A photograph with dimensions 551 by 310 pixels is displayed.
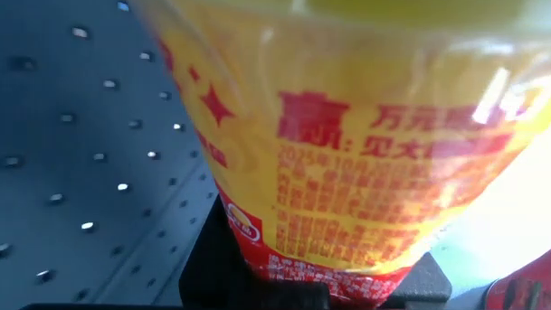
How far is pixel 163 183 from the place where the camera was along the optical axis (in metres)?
0.18

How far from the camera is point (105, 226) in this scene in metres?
0.15

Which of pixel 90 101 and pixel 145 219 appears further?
pixel 145 219

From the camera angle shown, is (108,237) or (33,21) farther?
(108,237)

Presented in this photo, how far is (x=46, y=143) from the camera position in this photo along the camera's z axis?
113 millimetres

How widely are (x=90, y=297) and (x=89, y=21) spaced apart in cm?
13.4

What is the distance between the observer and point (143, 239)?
179 millimetres

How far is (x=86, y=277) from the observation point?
0.483 feet

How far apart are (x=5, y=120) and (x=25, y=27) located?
0.03 metres

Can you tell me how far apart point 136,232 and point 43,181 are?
2.60 inches

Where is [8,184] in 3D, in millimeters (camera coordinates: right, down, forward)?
(-96, 11, 105)

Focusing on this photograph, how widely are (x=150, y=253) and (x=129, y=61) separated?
11.9 cm

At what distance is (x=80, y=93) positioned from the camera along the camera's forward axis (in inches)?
4.72

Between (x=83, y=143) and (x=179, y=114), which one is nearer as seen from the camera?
(x=83, y=143)

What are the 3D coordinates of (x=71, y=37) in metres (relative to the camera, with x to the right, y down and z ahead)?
(-0.077, -0.044, 0.111)

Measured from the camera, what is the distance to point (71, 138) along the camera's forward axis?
122 millimetres

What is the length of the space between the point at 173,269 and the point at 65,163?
12.6 centimetres

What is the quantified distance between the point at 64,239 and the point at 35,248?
0.039ft

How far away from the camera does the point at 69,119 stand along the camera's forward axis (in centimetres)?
11.9

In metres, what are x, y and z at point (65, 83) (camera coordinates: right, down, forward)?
(-0.081, -0.028, 0.114)

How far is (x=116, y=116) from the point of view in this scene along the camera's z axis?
139mm
